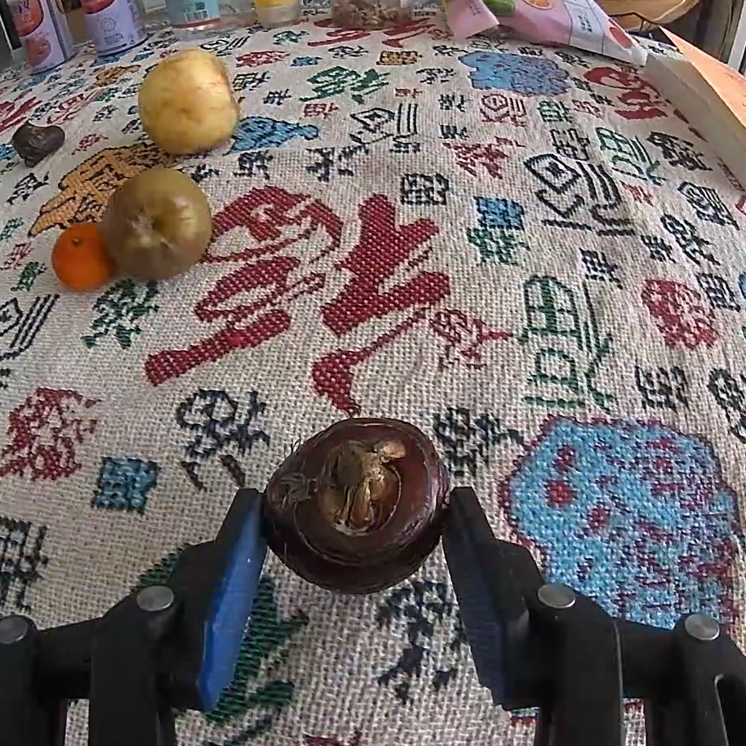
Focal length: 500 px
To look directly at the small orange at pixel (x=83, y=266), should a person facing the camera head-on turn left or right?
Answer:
right
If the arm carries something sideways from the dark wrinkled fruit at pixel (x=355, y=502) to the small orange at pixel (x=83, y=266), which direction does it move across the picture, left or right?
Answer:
left
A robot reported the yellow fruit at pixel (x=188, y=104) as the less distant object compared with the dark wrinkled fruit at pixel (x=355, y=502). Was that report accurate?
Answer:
no
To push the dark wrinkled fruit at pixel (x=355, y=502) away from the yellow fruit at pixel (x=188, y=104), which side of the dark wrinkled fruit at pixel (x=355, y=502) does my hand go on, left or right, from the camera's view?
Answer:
left
